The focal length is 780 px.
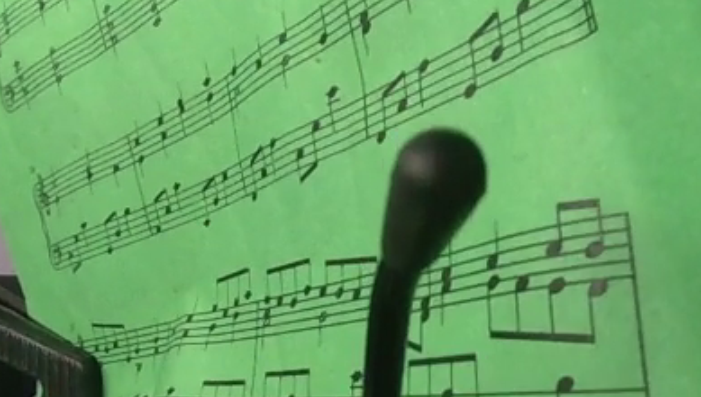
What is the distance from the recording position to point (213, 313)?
153 millimetres

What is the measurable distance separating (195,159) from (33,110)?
0.06 meters

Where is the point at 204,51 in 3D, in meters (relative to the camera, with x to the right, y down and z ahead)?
(-0.027, -0.027, 0.145)

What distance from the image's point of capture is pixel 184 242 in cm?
15.8

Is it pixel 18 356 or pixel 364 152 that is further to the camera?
pixel 18 356

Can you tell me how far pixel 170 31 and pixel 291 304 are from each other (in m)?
0.06

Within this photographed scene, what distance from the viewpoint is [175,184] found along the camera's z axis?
158mm

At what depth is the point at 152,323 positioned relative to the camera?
0.17 m

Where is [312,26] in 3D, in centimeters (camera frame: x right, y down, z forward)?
(-0.6, -2.7, 12.3)

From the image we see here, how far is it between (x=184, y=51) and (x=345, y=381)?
2.76 inches

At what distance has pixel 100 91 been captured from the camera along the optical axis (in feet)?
0.56

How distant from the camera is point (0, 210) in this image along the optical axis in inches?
8.20

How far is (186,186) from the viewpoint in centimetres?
15.5

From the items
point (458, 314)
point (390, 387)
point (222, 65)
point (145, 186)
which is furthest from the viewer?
point (145, 186)

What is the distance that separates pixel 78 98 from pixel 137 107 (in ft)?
0.07

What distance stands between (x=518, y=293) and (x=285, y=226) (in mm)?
51

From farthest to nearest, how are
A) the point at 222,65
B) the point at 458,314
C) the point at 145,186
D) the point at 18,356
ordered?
the point at 18,356 → the point at 145,186 → the point at 222,65 → the point at 458,314

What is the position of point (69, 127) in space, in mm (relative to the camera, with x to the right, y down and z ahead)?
(-65, -16, 181)

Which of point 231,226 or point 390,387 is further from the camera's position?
point 231,226

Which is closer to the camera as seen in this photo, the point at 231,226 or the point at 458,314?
the point at 458,314

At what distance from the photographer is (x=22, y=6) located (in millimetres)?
185

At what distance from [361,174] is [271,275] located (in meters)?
0.03

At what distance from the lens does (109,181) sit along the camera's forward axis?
0.572 ft
